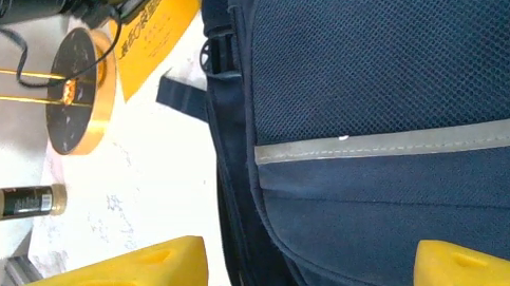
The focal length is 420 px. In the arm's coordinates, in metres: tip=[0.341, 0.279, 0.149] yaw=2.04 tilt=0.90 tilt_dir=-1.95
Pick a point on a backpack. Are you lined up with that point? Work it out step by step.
Backpack: at (426, 11)
Where the gripper would land if lowered straight down: (442, 231)
Error right in the picture ≈ 0.000 m
Error up in the picture ≈ 0.083 m
Picture right, in the arm's axes = (cos(yaw), sin(yaw)) = (cos(2.04), sin(2.04)) = (-0.452, 0.892)
Picture up, in the arm's axes = (-sin(yaw), cos(yaw)) = (-0.892, -0.452)
Move = error right × picture right + error up × picture up = 0.000 × (-0.452, 0.892) + 0.083 × (-0.892, -0.452) = (-0.074, -0.038) m
Target = tip + move = (0.341, 0.279) + (-0.074, -0.038) = (0.267, 0.241) m
Distance to move = √((-0.074)² + (-0.038)²) = 0.083 m
Lined up (within 0.02 m)? 0.083 ≥ 0.02, so no
